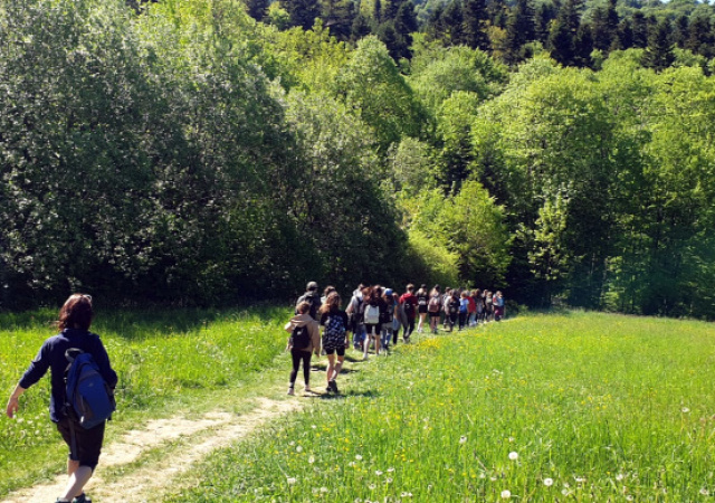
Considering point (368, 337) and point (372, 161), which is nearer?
point (368, 337)

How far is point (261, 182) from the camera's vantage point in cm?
2970

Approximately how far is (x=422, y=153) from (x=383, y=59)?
11449 millimetres

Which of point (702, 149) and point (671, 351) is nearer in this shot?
point (671, 351)

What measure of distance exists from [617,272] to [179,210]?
155 feet

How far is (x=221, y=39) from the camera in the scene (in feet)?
102

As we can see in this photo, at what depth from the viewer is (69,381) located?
5.97m

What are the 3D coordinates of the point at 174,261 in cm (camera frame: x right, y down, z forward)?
(-752, 39, 2548)

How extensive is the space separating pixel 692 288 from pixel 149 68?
5291 cm

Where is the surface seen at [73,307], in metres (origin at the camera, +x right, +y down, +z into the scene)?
(-2.84, 0.56, 6.18)

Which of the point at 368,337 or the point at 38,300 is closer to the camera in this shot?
the point at 368,337

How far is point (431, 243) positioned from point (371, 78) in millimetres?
20339

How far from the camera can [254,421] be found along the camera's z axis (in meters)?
10.9

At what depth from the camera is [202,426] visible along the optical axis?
10539 millimetres

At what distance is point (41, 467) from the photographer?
8.00 meters

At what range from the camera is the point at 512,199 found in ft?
191

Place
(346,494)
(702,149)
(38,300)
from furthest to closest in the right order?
(702,149) > (38,300) > (346,494)

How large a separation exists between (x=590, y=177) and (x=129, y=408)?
52824mm

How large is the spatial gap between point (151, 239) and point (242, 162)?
6672mm

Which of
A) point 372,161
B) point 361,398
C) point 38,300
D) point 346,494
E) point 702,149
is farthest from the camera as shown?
point 702,149

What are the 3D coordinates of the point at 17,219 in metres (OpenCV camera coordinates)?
(-11.63, -1.09, 21.14)

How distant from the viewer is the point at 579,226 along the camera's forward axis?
56.8 m

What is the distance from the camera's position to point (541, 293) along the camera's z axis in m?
56.7
